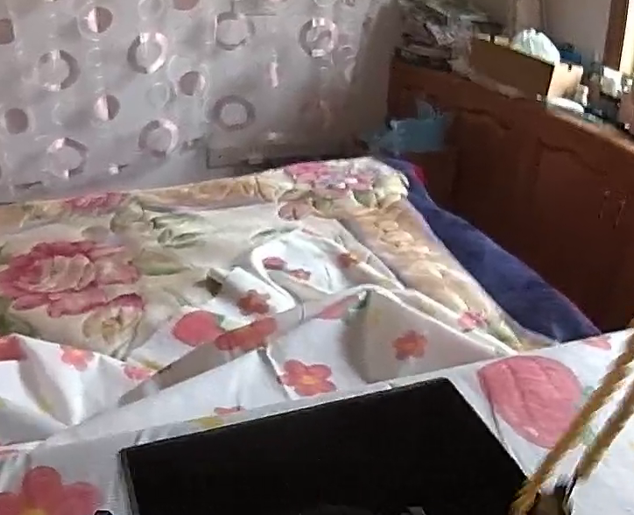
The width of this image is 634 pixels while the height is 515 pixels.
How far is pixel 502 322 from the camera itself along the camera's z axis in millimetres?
867

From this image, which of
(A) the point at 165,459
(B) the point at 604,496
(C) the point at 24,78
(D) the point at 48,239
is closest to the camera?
(A) the point at 165,459

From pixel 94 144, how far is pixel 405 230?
1.222m

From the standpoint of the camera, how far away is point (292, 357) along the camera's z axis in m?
0.516

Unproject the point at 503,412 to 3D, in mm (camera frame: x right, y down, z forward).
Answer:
(103, 80, 274)

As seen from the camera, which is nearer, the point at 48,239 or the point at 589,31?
the point at 48,239

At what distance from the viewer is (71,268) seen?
0.896m

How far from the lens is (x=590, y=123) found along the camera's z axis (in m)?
1.436

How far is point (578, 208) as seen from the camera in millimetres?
1434

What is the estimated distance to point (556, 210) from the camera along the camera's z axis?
150.7cm

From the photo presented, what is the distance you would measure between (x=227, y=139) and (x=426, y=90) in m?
0.769

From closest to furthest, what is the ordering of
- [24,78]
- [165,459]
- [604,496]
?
[165,459] < [604,496] < [24,78]

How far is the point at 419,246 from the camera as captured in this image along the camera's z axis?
3.457 feet

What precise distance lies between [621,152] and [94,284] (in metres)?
1.308

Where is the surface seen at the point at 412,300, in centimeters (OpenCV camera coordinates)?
(14.2, 6.2, 80.0)

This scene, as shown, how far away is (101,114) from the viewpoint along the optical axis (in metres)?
1.743

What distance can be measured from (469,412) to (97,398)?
505 mm

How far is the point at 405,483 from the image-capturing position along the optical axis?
0.205 meters

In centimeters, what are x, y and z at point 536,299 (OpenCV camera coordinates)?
(40.5, 6.2, 93.9)

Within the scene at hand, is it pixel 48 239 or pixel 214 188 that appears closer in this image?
pixel 48 239

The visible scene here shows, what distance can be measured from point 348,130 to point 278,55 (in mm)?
420

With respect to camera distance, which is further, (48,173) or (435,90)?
(435,90)

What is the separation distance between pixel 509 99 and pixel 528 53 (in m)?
0.172
